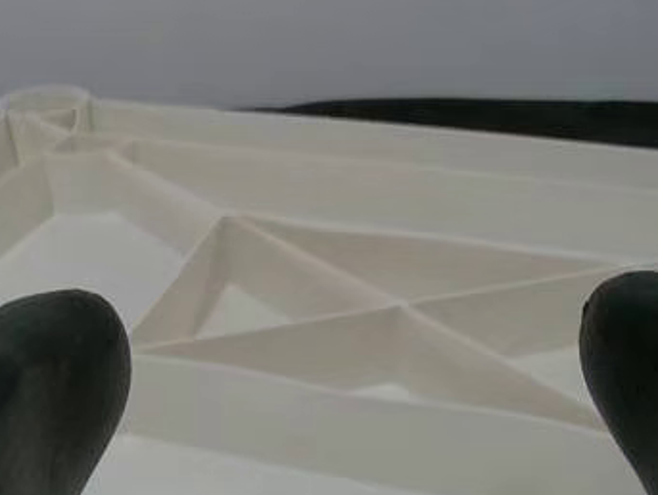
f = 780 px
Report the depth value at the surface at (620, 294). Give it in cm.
It's about 9.6 centimeters away.
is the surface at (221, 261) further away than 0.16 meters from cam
Yes
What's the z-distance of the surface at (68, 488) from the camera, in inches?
Approximately 3.3 inches.
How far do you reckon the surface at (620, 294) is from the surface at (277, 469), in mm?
It's about 132 millimeters.
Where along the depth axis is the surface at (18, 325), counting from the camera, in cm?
Its depth is about 8.2 centimeters.
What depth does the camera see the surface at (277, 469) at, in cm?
Its depth is about 20.5 centimeters.
